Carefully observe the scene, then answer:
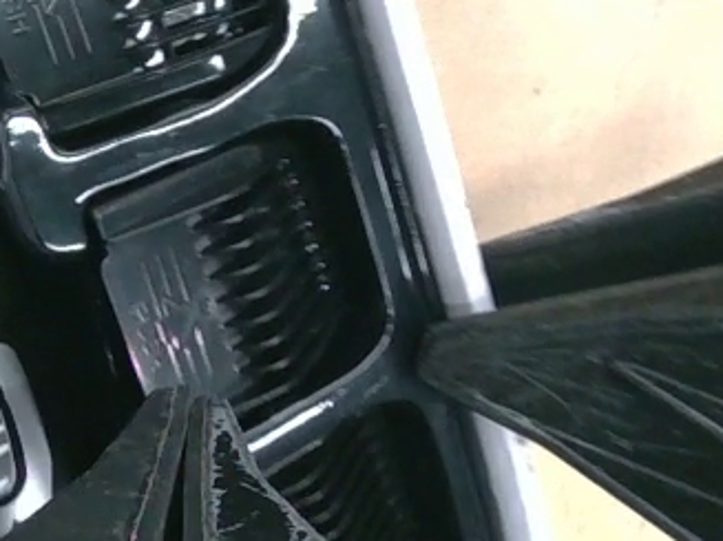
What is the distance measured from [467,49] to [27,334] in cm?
16.0

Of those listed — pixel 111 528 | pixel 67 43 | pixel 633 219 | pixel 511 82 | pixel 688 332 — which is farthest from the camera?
pixel 511 82

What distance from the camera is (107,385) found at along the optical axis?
0.522 ft

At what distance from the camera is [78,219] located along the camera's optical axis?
0.483ft

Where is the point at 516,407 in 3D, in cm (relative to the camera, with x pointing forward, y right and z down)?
(19.1, 2.9, 2.7)

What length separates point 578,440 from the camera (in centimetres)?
19.0

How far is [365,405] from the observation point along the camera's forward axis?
0.613 feet

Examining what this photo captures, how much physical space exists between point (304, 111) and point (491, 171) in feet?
0.390

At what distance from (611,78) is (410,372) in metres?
0.151

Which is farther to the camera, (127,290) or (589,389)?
(589,389)

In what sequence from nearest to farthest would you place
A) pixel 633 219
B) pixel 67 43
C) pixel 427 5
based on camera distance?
pixel 67 43
pixel 633 219
pixel 427 5

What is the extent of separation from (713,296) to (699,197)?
28 millimetres

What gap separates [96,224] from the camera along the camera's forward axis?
5.88 inches

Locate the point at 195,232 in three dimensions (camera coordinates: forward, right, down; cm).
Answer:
(16.1, -2.9, -0.6)

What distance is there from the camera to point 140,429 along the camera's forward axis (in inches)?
4.77

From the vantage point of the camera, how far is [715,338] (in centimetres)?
17.0

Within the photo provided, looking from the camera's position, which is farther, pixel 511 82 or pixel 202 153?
pixel 511 82

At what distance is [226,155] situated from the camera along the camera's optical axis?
163 mm

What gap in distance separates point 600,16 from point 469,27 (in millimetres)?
53

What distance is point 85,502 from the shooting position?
94mm

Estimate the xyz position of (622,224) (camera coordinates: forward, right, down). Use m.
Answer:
(0.193, 0.050, -0.009)

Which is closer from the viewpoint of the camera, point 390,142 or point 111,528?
point 111,528

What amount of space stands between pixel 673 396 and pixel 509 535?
0.056 meters
